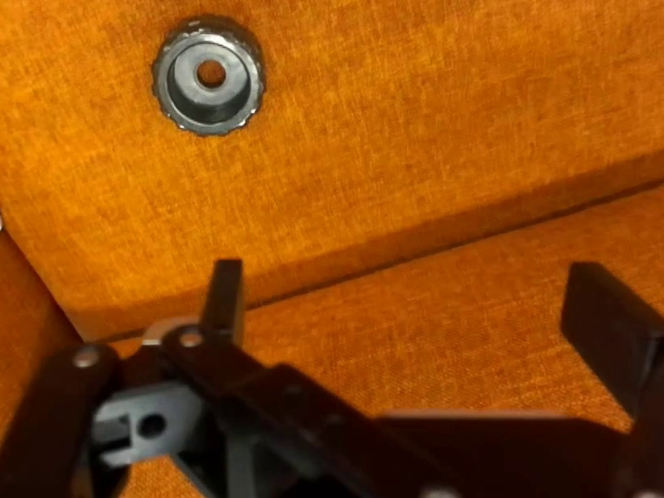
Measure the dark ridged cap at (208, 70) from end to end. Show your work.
Physical size ≈ 6.4 cm
Edge pixels: (208, 15), (208, 134)
Size in the image = 134 - 15 = 119 px
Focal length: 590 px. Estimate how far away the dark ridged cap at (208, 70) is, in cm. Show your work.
Distance = focal length * physical size / size in the image = 590 * 6.4 / 119 = 31.7 cm
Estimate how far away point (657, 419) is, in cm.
8.6
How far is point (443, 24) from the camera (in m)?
0.328
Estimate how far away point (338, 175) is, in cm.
37.0
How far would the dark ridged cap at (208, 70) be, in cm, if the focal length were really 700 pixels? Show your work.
Distance = focal length * physical size / size in the image = 700 * 6.4 / 119 = 37.6 cm
